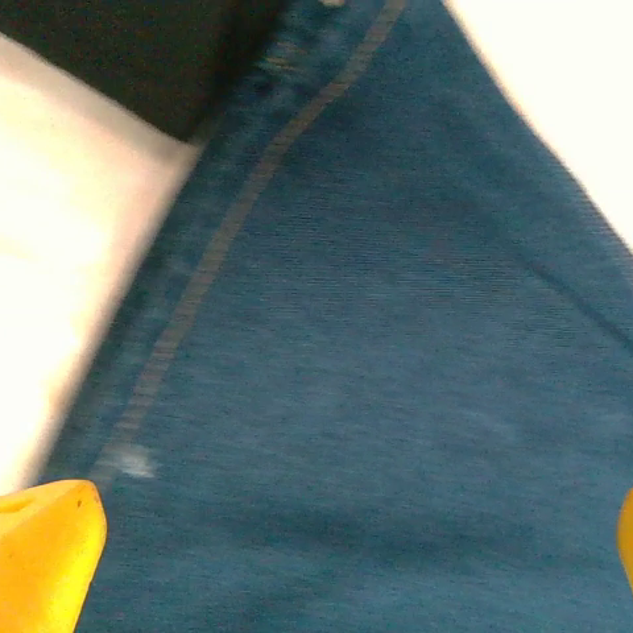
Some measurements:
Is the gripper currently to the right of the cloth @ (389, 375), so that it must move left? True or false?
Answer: False.
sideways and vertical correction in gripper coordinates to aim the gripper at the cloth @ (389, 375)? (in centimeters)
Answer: You'd move 1.0 cm right and 2.8 cm down.
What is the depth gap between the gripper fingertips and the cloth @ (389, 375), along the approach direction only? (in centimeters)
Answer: 9.0 cm ahead.
